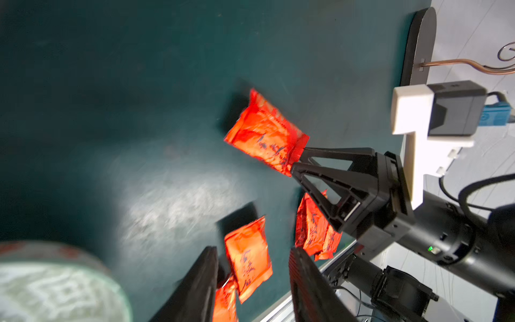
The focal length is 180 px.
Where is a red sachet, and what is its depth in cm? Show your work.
Pixel: (263, 134)
Endpoints: (256, 158), (281, 114)
Span in the image = √((281 − 256)² + (158 − 114)²) = 51 px
Actual span ≈ 4.8 cm
Distance from the camera = focal length × actual span / span in the image = 180 × 4.8 / 51 = 16.9 cm
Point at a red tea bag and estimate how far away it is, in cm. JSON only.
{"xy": [222, 297], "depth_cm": 19.3}
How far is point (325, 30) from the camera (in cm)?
23.6
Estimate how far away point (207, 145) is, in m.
0.173
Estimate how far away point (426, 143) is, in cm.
11.9
